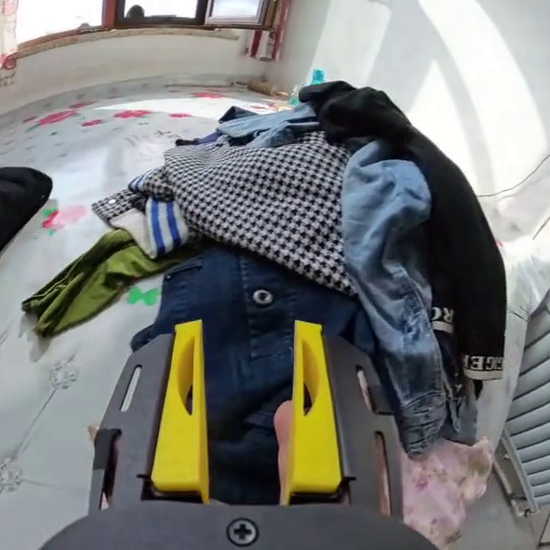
farther target (the spot at pixel [73, 316], the spot at pixel [143, 138]):
spot at pixel [143, 138]
direct distance the spot at pixel [324, 230]–the spot at pixel [73, 316] (centimeters):
30.5
camera depth of the spot at pixel [74, 118] (centimeters):
75.3
the spot at pixel [95, 423] z-depth (centimeters):
16.8
the spot at pixel [454, 397] camera depth (centimeters):
24.3
the spot at pixel [143, 138] / the spot at pixel [454, 397] distance (centimeters):
86.5
viewer distance to the spot at pixel [324, 230] (centimeters):
30.5
